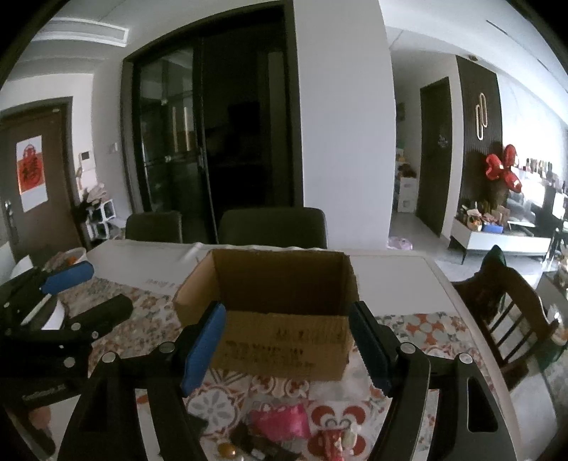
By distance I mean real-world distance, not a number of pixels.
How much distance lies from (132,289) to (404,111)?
13.966 ft

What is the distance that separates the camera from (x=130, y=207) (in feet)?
5.406

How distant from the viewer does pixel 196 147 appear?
1.450 m

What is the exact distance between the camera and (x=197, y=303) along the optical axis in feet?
1.015

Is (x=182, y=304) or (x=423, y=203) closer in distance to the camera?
(x=182, y=304)

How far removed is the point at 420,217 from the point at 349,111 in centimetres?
256.9

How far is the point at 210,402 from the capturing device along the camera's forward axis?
0.250m

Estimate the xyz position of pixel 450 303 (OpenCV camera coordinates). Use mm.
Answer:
(385, 140, 398)

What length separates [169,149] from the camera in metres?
1.498

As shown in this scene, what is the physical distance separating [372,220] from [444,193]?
1690 millimetres

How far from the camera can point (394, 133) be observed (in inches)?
44.38

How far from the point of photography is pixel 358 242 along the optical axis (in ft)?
4.885

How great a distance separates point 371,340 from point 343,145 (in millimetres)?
1341

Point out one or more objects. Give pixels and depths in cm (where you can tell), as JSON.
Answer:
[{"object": "red packet", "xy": [330, 443]}, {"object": "wooden chair", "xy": [508, 312]}, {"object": "pink packet", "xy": [280, 418], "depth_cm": 21.5}, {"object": "open brown cardboard box", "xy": [280, 340], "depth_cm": 24.1}]

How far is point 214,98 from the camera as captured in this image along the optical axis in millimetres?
1294

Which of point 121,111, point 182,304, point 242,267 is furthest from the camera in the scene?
point 121,111

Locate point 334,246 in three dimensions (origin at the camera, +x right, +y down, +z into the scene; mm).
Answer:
(332, 20, 1534)

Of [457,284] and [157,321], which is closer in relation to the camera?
[157,321]
